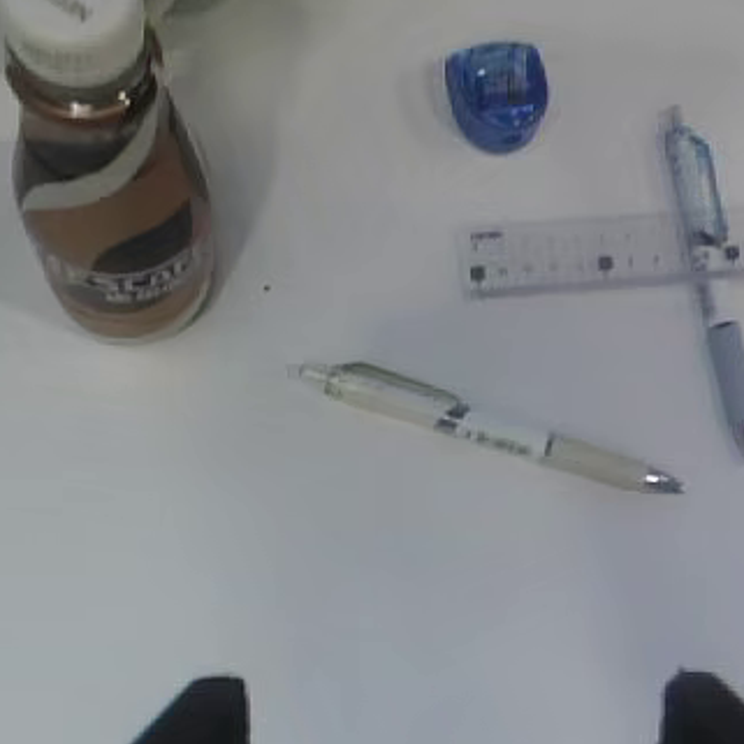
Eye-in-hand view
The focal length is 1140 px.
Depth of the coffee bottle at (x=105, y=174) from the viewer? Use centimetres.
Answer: 30.3 cm
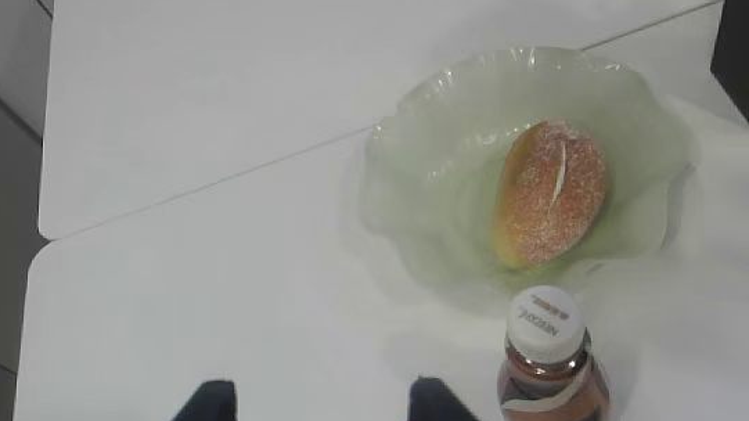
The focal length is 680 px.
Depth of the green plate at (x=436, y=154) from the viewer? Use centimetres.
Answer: 54.8 cm
